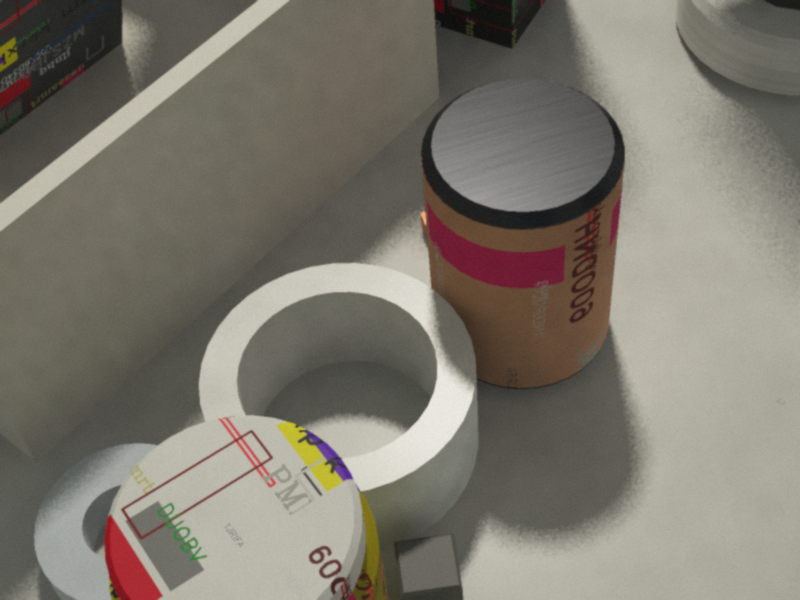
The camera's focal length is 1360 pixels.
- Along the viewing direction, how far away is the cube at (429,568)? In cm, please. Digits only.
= 48.8
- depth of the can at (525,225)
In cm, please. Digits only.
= 47.1
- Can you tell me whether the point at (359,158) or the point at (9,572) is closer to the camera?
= point at (9,572)
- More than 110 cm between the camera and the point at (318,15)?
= no
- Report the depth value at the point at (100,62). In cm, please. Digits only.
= 68.9
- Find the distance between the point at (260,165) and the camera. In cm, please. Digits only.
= 57.2
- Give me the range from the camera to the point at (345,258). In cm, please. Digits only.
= 60.5
